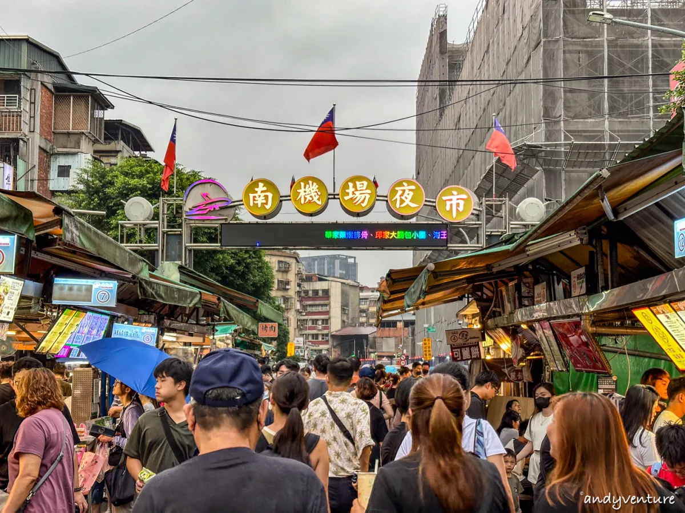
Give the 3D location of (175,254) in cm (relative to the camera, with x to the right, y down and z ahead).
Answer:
(-472, -6, 2088)

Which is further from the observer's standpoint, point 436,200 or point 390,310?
point 436,200

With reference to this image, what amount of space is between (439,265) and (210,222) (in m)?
11.9

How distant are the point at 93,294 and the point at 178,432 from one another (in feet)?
16.4

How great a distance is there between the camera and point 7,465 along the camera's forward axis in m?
5.37

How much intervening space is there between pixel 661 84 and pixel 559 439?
2414 cm

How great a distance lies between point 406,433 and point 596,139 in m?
21.5

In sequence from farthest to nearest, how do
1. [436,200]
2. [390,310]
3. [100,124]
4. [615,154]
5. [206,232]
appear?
1. [100,124]
2. [206,232]
3. [615,154]
4. [436,200]
5. [390,310]

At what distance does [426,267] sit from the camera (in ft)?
32.0

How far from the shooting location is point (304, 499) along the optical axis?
2311 mm

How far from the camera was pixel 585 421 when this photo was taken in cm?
296

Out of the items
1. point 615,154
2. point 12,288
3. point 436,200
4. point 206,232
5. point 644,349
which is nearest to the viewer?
point 12,288

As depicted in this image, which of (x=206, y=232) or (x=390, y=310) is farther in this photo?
(x=206, y=232)

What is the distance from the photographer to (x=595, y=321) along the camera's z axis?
826 cm

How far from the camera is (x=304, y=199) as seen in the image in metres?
20.1

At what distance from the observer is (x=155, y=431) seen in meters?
4.75

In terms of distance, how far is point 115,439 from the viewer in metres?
5.85

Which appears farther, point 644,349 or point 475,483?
point 644,349

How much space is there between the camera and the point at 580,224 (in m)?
7.70

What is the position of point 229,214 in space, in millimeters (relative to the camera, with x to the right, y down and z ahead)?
(-3118, -1176, 20438)

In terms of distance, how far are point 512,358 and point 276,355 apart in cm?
4823

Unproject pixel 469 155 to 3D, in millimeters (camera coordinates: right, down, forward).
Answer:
(6139, -4898, 35719)

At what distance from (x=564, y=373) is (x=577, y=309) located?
3433 mm
